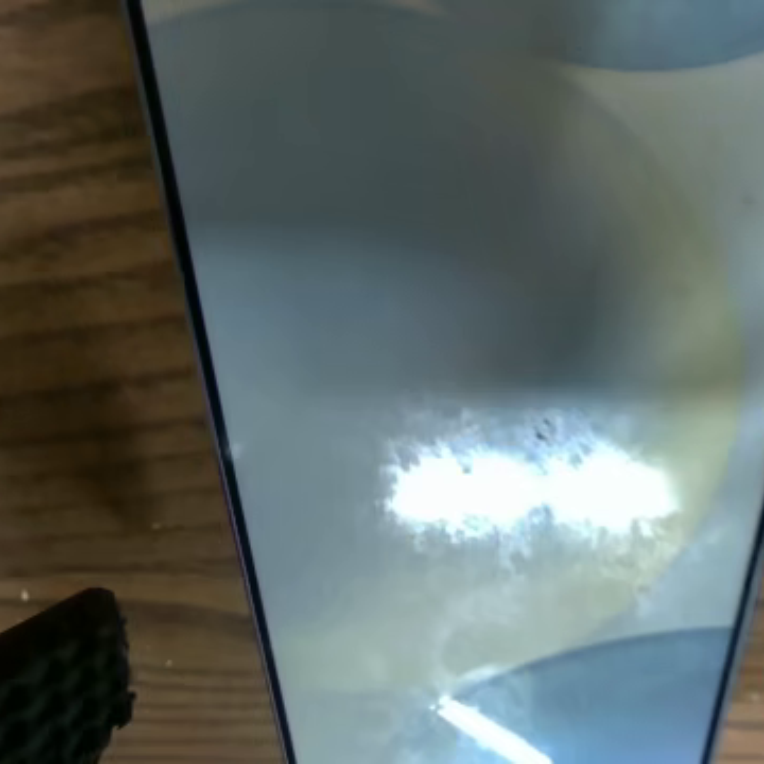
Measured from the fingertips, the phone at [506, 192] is 5.8 cm away.
